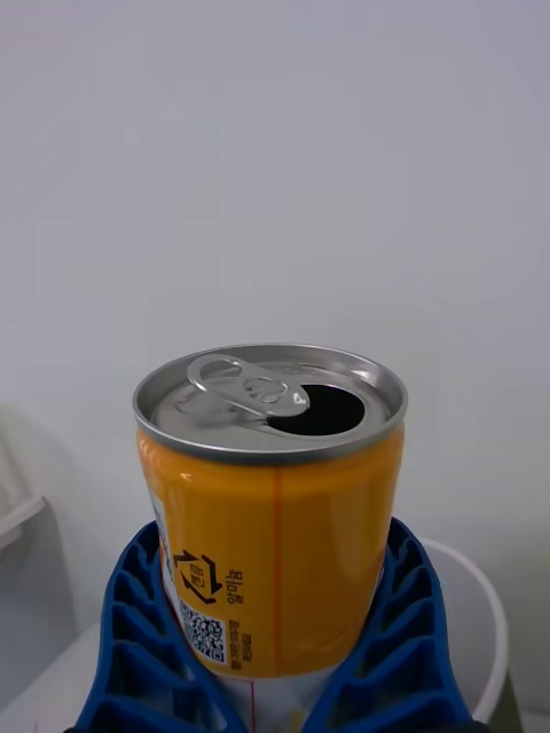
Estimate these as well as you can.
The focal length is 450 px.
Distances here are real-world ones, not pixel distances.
Point (163, 258) lies at a distance from point (69, 360) of about 23.5 centimeters.
Given point (434, 415) and point (80, 337), the farther one from the lens is point (80, 337).
Straight-line distance, point (80, 337) to point (108, 344): 4.9 centimeters.
The camera sees point (108, 344) at a depth of 53.8 centimeters.
In this image, the depth of point (190, 24) is roughly 35.2 centimeters.
Between point (163, 258) and point (69, 360), the more distant from the lens is point (69, 360).
Point (70, 441) has a depth from the camera of 66.4 centimeters.
The distance from point (190, 24) to point (434, 415) is 36.7 centimeters.
